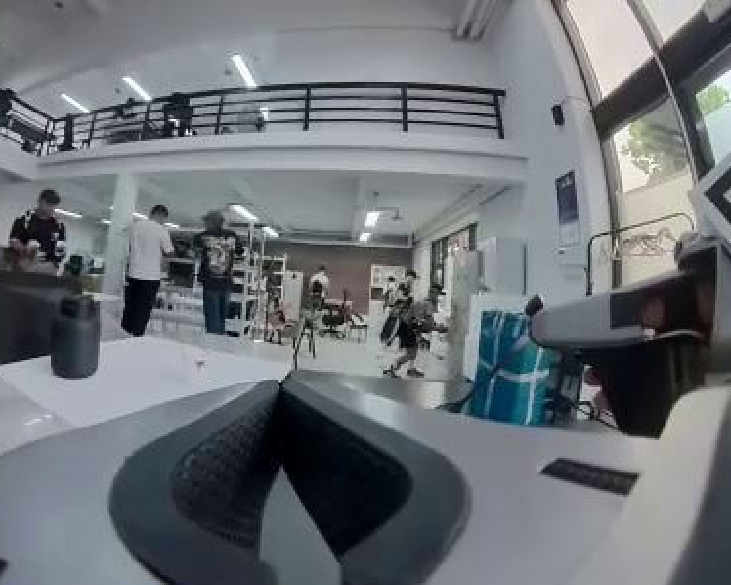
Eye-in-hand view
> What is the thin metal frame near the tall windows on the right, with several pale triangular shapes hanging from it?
A clothes rack with hangers
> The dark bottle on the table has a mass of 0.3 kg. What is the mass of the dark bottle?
0.3 kg
> Guess how far the spot near (75, 339) is from the lens. Give it in m. No need to be exact.
0.5 meters
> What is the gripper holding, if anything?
Nothing
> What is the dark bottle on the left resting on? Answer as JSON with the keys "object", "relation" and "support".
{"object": "dark bottle", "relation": "on", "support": "white table"}
